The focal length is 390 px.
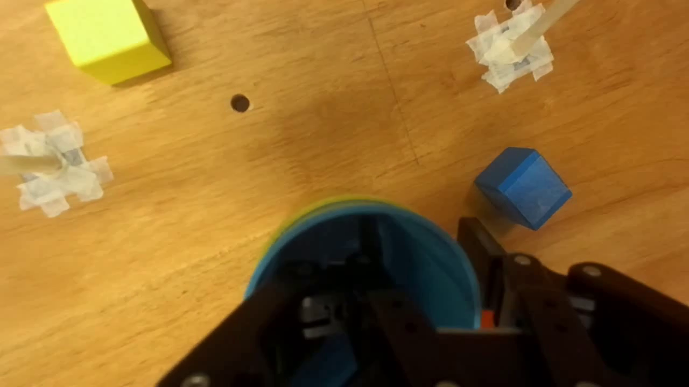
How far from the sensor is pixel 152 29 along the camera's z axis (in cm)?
18.2

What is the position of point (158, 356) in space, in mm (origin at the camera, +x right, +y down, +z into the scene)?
(-107, 92, 225)

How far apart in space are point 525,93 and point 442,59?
2.11 inches

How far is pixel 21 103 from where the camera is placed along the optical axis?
0.20 meters

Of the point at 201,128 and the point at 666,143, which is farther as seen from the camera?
the point at 666,143

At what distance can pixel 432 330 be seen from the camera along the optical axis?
8.8 cm

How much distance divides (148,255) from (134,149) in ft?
0.19

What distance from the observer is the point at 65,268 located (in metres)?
0.21

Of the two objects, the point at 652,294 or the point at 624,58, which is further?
the point at 624,58

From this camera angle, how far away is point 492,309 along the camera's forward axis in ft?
0.45

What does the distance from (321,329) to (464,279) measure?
5.2 cm

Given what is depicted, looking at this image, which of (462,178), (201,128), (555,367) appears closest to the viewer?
(555,367)

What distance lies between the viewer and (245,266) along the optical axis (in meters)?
0.22

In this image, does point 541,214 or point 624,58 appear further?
point 624,58

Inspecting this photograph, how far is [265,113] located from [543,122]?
16.0 centimetres

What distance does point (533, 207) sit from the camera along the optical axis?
208 millimetres

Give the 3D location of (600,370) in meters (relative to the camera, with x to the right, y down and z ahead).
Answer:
(0.047, 0.033, 0.073)

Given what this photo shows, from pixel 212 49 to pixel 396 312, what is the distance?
6.68 inches

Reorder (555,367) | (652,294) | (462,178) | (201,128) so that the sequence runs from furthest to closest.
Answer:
1. (462,178)
2. (201,128)
3. (652,294)
4. (555,367)

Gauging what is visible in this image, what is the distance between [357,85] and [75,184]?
0.512 ft

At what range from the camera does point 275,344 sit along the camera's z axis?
9.5 cm

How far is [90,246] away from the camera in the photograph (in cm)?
21.0

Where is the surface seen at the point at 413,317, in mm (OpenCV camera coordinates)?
(16, 28, 92)
